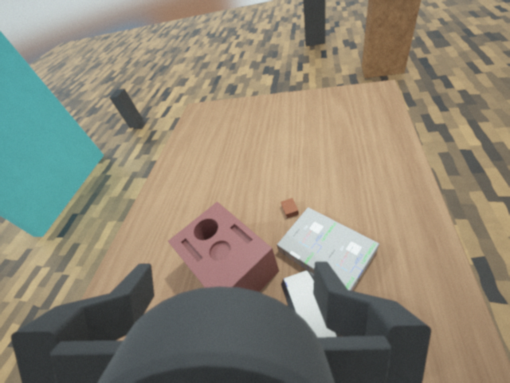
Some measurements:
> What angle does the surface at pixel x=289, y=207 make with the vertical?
90 deg
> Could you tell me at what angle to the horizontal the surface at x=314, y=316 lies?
16 deg
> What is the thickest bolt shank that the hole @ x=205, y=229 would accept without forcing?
1.3 in
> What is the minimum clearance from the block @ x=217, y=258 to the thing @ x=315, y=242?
0.8 in
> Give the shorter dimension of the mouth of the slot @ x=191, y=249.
0.3 in
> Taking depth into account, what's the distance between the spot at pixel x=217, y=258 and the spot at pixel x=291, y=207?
5.6 in
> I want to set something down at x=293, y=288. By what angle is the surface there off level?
25 deg
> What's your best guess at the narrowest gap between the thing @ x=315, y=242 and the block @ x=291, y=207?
0.5 in
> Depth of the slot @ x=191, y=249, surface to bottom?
0.2 in
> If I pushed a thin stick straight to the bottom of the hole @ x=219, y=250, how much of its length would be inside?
0.2 in
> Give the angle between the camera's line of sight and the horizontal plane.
47 deg
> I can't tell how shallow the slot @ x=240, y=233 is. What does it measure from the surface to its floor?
0.2 in
